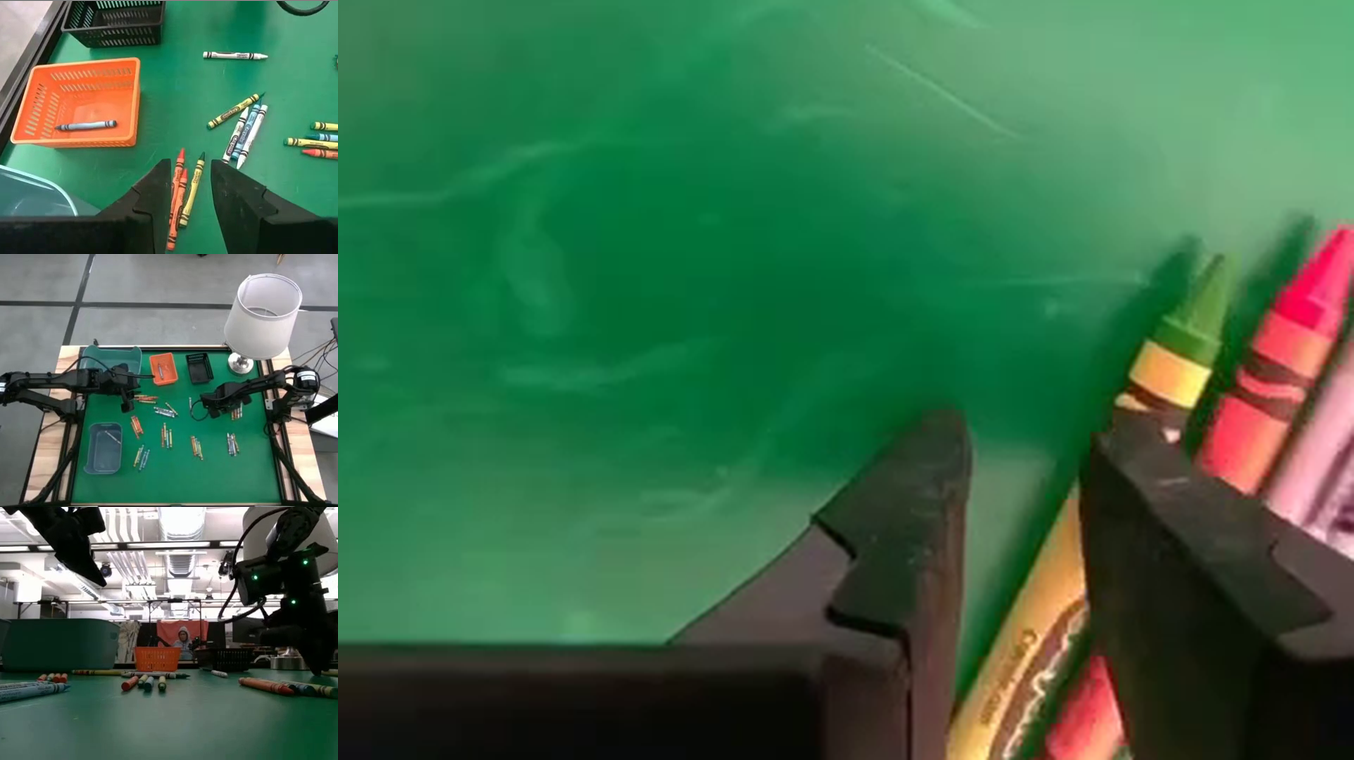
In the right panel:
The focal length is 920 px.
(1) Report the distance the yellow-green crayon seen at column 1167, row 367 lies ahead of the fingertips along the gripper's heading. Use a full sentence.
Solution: The axial distance from the jaws to the yellow-green crayon seen at column 1167, row 367 is 0.7 centimetres.
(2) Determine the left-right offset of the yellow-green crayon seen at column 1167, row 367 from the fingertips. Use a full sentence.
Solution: Taken left-right from the claw, the yellow-green crayon seen at column 1167, row 367 is located 1.6 centimetres right.
